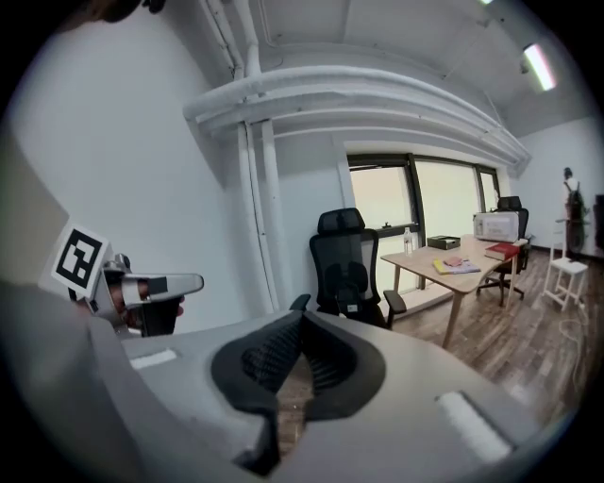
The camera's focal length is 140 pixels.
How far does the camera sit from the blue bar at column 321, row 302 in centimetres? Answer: blue bar not found
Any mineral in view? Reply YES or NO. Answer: NO
How far does the chair at column 346, row 268 sit from point column 399, row 312 in centimetres? Answer: 50
